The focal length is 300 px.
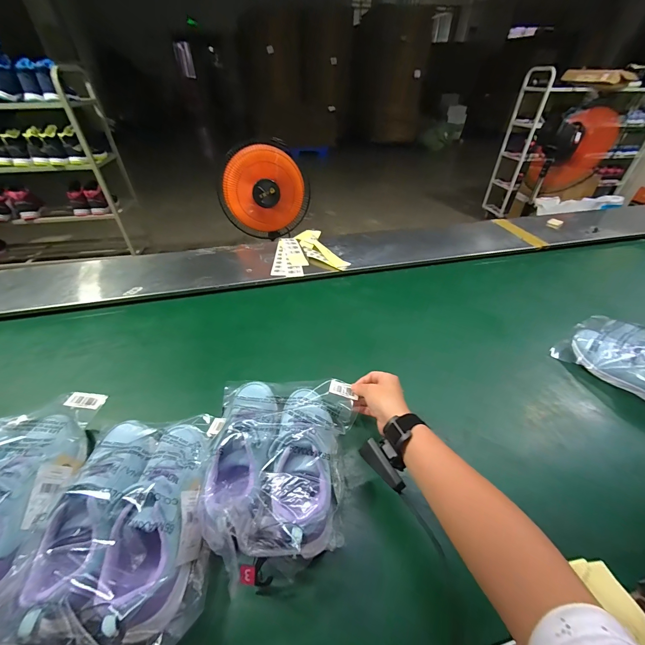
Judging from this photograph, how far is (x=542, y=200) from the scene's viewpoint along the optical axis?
160.6 centimetres

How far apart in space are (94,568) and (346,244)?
0.944 m

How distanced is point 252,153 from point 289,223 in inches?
10.28

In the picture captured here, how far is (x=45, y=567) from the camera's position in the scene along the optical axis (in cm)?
32.1

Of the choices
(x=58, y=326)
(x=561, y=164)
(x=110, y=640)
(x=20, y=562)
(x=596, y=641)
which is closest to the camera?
(x=596, y=641)

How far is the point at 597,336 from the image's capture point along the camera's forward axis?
0.623m

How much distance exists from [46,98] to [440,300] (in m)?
1.707

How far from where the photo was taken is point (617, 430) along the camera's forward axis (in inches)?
21.24

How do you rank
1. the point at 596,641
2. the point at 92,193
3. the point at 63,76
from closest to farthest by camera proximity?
the point at 596,641 → the point at 63,76 → the point at 92,193

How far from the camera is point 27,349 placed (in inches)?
26.12

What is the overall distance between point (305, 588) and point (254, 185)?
1037mm

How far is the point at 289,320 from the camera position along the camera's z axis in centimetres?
78.9

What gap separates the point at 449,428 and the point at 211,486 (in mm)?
401

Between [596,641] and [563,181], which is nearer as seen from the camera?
[596,641]

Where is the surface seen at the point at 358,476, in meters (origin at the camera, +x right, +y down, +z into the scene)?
(0.057, 0.242, 0.464)

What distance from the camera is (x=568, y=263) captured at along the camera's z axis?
3.256 feet

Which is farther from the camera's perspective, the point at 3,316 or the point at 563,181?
the point at 563,181

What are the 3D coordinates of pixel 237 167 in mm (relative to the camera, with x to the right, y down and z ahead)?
(-285, -516, 988)

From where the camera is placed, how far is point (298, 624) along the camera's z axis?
342mm

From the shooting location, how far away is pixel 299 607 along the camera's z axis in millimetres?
354

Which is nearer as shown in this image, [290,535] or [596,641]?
[596,641]

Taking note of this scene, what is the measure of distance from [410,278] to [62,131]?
5.260 feet

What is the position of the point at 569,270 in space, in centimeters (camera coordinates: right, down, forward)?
(82.7, -17.5, 99.2)
